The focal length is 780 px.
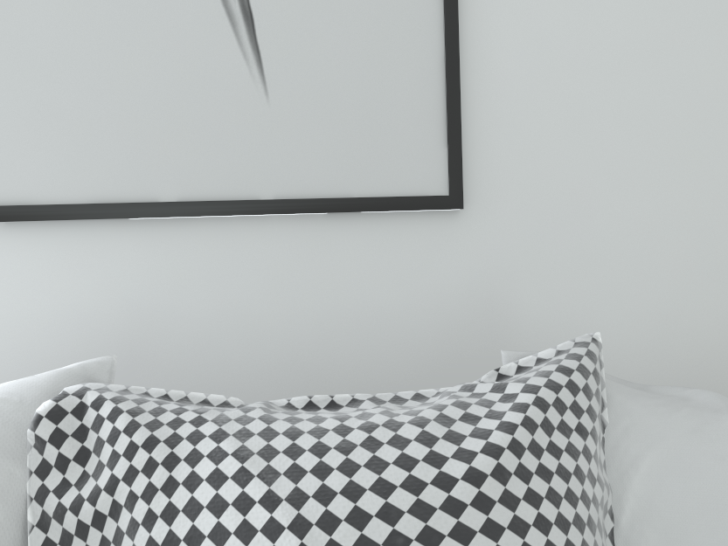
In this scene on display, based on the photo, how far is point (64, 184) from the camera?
3.21 feet

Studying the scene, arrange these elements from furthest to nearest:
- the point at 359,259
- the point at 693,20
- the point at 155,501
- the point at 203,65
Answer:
the point at 693,20
the point at 359,259
the point at 203,65
the point at 155,501

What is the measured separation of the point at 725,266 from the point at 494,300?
39cm

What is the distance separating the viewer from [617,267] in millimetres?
1162

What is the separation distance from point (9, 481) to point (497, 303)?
2.29 feet

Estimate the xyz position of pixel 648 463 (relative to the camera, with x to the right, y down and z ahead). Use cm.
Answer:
(26, 18, 71)

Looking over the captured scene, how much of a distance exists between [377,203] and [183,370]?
0.34m

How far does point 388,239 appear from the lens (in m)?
1.08

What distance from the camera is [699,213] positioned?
1.19 m

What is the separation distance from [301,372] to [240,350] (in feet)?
0.29

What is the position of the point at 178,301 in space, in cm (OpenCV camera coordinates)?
(-24, 4, 102)

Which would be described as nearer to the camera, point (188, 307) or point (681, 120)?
point (188, 307)

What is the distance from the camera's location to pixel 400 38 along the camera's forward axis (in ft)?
3.48

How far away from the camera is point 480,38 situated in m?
1.10

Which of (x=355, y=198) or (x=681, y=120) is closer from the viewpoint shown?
(x=355, y=198)

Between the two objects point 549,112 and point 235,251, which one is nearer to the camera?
point 235,251

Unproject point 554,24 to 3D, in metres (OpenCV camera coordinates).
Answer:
(0.28, -0.36, 1.12)

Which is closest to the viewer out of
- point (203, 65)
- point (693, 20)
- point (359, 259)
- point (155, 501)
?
point (155, 501)

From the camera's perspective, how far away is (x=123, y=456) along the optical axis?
633 millimetres

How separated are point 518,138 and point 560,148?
7cm

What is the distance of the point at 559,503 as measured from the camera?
620mm

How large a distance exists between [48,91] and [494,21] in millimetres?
603

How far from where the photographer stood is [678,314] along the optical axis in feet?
3.90
